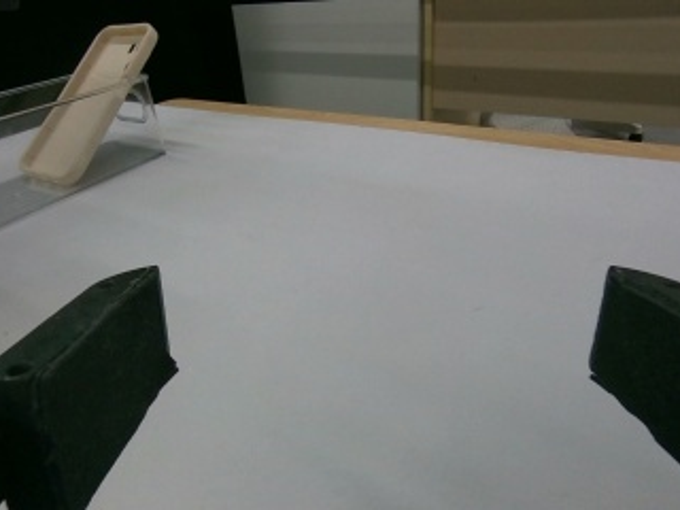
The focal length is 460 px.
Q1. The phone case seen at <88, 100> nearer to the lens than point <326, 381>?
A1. No.

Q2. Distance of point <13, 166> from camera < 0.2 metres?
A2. No.

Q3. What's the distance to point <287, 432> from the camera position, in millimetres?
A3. 176

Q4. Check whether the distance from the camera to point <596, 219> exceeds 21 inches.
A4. No.

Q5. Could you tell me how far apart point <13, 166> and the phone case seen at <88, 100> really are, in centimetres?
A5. 8.1

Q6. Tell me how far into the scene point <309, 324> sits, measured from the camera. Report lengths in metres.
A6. 0.227

